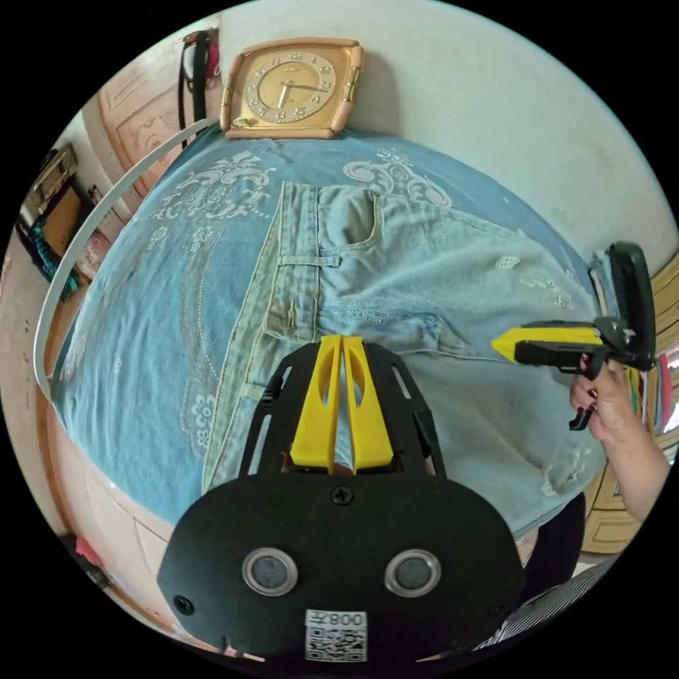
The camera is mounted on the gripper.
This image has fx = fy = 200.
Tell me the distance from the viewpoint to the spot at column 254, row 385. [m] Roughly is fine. 0.23 meters.
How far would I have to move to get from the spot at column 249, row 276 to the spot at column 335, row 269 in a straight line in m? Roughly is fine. 0.14 meters.
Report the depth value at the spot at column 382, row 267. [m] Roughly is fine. 0.30 meters.
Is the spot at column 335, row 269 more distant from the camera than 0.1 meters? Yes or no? Yes.
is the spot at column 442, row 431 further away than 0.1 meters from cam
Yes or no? Yes.
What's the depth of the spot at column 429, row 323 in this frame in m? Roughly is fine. 0.27 meters.
